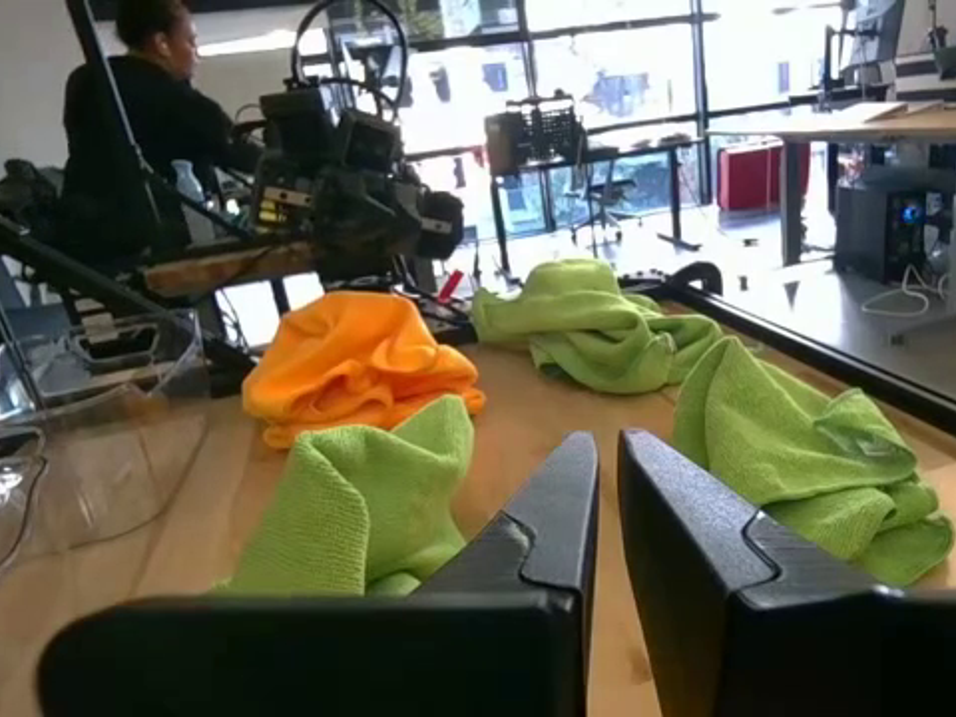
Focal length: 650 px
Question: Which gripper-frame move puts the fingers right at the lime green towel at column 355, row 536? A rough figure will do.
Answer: left: 87 mm; down: 94 mm; forward: 108 mm

